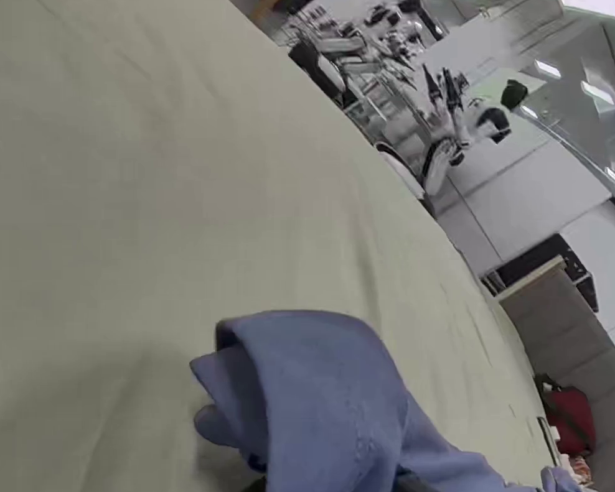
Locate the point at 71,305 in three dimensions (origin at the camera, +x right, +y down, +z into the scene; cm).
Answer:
(-9.4, 2.0, 12.0)

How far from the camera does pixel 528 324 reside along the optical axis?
128.8cm

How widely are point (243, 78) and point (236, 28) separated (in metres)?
0.316

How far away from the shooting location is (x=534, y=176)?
3.214 m

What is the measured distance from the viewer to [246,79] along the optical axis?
0.480 metres

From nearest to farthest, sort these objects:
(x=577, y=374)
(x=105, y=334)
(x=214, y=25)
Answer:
1. (x=105, y=334)
2. (x=214, y=25)
3. (x=577, y=374)

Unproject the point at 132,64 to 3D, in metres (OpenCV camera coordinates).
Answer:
(-0.148, -0.157, 0.256)

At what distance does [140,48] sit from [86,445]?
325 millimetres

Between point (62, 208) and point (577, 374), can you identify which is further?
point (577, 374)

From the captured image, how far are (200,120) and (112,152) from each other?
0.408ft

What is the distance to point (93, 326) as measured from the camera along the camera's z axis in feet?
0.405

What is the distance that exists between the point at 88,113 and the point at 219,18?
1.883 ft

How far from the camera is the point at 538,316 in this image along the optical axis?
50.49 inches

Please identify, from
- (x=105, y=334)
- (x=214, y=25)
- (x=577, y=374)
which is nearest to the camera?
(x=105, y=334)

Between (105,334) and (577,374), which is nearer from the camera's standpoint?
(105,334)

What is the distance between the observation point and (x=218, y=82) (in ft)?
1.270

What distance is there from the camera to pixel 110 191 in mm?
171

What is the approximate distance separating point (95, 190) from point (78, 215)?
21 mm

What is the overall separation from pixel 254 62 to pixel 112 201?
1.705 ft

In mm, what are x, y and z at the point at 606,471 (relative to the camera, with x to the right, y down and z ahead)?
(963, 693, 690)

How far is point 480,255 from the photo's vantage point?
3.085 m

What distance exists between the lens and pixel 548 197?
2.936 meters
